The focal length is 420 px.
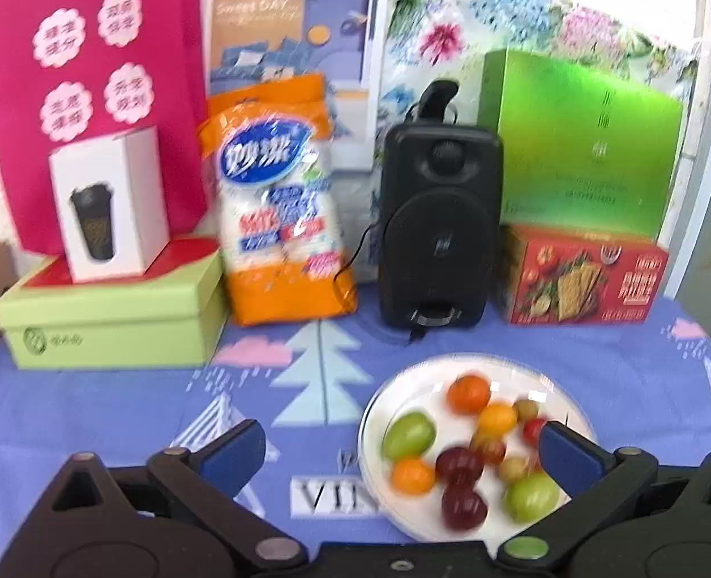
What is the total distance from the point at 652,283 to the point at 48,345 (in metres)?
0.746

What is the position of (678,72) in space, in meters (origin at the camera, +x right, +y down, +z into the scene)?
(0.454, -0.336, 0.419)

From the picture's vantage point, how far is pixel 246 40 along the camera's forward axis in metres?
0.406

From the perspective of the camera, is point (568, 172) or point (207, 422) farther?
point (568, 172)

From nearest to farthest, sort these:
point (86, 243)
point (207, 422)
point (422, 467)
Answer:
point (422, 467) < point (207, 422) < point (86, 243)

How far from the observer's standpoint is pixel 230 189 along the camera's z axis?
16.16 inches

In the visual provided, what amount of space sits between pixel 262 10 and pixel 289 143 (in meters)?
0.170

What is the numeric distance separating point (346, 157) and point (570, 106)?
0.882 ft

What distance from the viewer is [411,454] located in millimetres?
304

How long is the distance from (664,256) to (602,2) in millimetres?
350

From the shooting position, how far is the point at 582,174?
0.437m

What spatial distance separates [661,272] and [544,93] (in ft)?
0.916

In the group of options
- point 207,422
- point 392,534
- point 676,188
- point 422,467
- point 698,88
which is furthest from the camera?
point 676,188

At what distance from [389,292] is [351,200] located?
142 mm

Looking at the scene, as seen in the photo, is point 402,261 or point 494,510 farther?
point 402,261

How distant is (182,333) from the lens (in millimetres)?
391

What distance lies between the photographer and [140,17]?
330mm

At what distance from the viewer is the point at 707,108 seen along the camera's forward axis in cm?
44.2

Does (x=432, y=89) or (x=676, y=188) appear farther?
(x=676, y=188)

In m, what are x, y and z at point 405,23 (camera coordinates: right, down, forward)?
(0.047, -0.303, 0.408)

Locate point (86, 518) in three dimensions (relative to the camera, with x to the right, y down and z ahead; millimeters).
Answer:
(-51, 40, 58)

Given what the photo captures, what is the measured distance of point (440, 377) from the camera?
0.382 metres

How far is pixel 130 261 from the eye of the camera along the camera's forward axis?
1.293 feet
